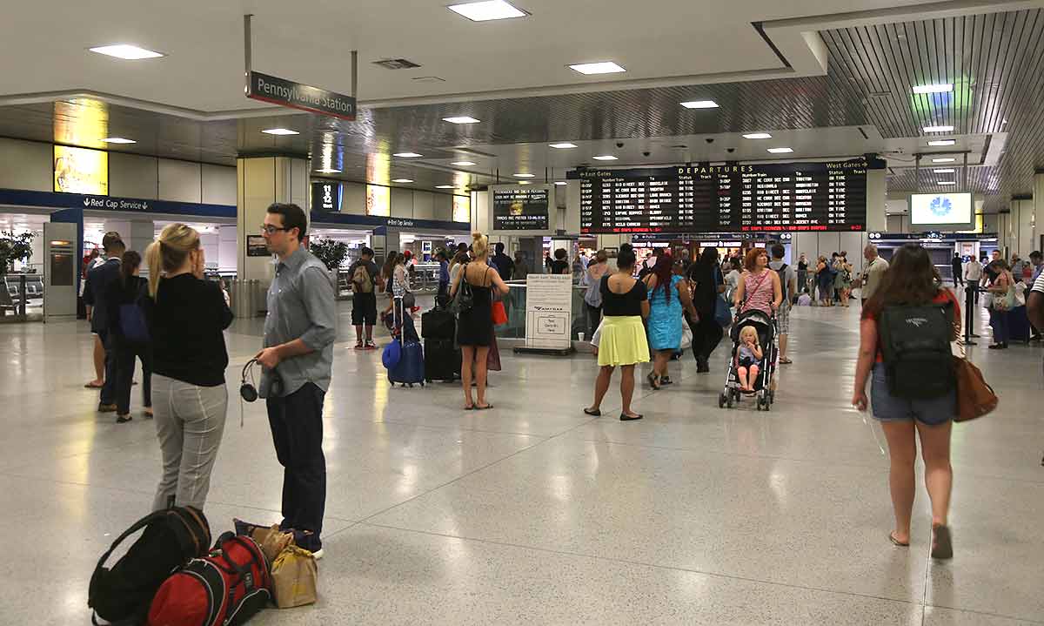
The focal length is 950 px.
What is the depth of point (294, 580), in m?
4.051
